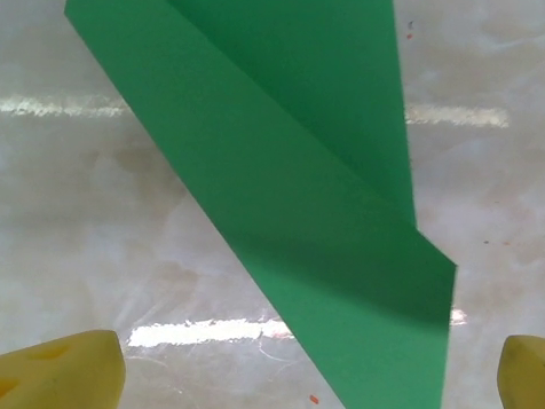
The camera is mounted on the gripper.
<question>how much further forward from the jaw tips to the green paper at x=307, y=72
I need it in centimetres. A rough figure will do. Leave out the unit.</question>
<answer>5</answer>
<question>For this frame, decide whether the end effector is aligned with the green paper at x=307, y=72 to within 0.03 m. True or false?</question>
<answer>False.</answer>
